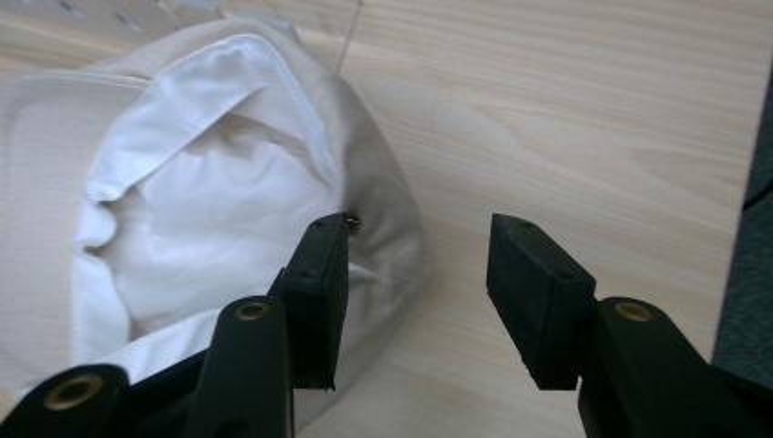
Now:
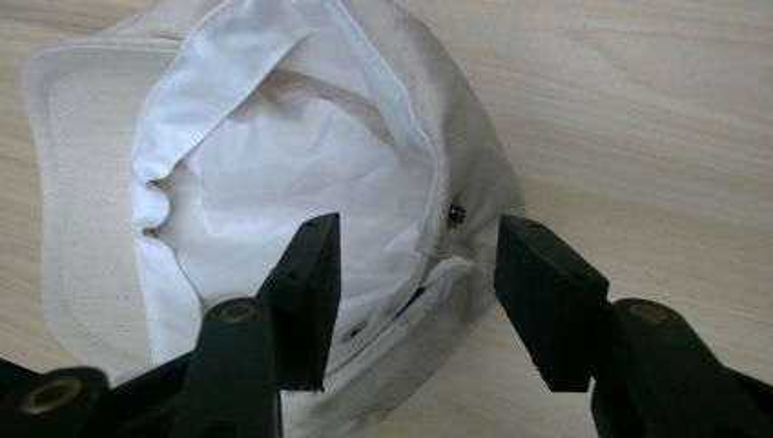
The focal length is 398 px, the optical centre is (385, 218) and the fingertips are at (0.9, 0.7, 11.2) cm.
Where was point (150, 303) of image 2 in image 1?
[78, 322]
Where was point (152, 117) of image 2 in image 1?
[113, 144]
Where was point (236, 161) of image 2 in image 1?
[185, 188]
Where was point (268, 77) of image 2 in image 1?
[224, 119]
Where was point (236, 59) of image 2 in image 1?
[196, 100]
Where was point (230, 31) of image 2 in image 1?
[194, 77]
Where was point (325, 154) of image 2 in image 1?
[266, 186]
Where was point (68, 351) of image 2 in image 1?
out of view
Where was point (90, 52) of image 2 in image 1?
[65, 82]
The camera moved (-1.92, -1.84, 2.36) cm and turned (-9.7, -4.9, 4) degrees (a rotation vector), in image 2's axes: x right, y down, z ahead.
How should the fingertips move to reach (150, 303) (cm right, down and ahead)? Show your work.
Match in image 1: (78, 322)
Lens distortion: small
With the camera's turn undone = (78, 322) rotated by (9.7, 4.9, -4) degrees = (142, 267)
Parallax in y = 267 - 303 = -36 px
Pixels from centre = 267 - 218 = 49 px
Depth = (focal length × move down - pixels from centre × move ahead) / parallax = (398 × (-1.84) - 49 × 2.36) / (-36) = (-732.32 - 115.64) / (-36) = -847.96 / (-36) = 23.6 cm
Right of the camera ≈ -14.1 cm
Down from the camera ≈ 5.1 cm
Offset = (right, down, depth) - fingertips = (-14.1, 5.1, 23.6) - (0.9, 0.7, 11.2) = (-15.0, 4.4, 12.4) cm
Would closing now pinch that exact spot? no
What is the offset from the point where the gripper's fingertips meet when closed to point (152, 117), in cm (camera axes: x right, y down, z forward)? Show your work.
Match in image 1: (113, 144)
Lens distortion: small
With the camera's turn undone = (113, 144) rotated by (9.7, 4.9, -4) degrees = (144, 96)
Parallax in y = 96 - 117 = -21 px
Pixels from centre = 96 - 218 = -122 px
Depth = (focal length × move down - pixels from centre × move ahead) / parallax = (398 × (-1.84) - (-122) × 2.36) / (-21) = (-732.32 - (-287.92)) / (-21) = -444.4 / (-21) = 21.2 cm
Right of the camera ≈ -12.6 cm
Down from the camera ≈ -5.4 cm
Offset = (right, down, depth) - fingertips = (-12.6, -5.4, 21.2) - (0.9, 0.7, 11.2) = (-13.5, -6.1, 10.0) cm
Would closing now pinch that exact spot? no
